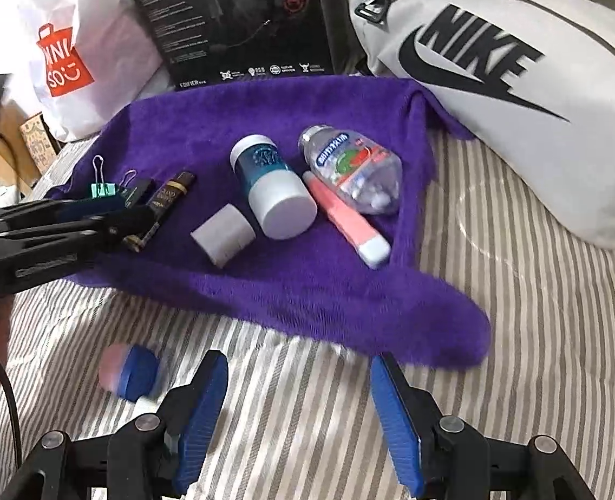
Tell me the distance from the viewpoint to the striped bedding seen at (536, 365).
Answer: 5.5 inches
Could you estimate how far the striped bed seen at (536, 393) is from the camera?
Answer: 5.2 inches
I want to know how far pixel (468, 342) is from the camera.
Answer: 5.8 inches
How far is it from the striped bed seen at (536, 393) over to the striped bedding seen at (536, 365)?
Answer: 0.6 inches
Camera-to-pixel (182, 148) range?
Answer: 11.8 inches
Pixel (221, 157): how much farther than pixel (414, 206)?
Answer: 4.2 inches
